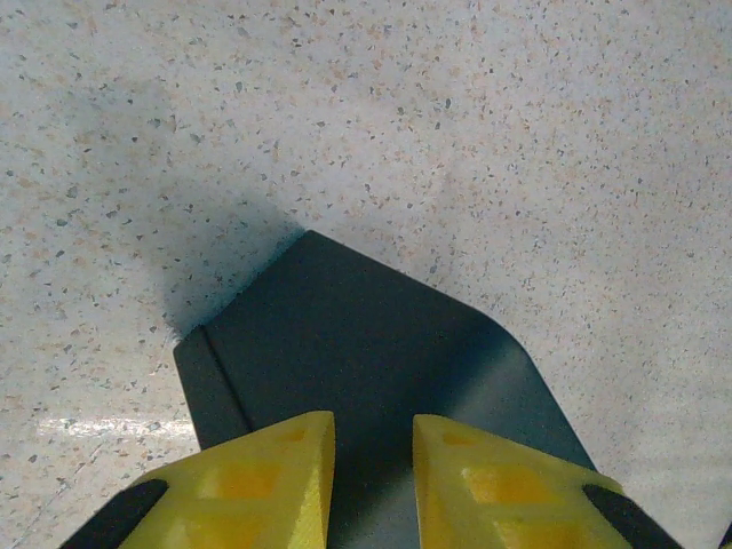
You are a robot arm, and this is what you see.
nearer the camera, the spot at (x=669, y=248) or the spot at (x=515, y=142): spot at (x=515, y=142)
depth at the spot at (x=533, y=232) (cm): 26.6
the spot at (x=476, y=244) distance from viewpoint (cm): 24.8
the spot at (x=494, y=466) distance from viewpoint (cm): 6.9
line length the spot at (x=469, y=418) to the spot at (x=533, y=232) (cm): 19.6
depth at the spot at (x=469, y=418) (cm): 9.6
depth reading for the spot at (x=694, y=293) (cm): 37.7
the spot at (x=515, y=142) to the spot at (x=669, y=248) straight line (cm): 19.0
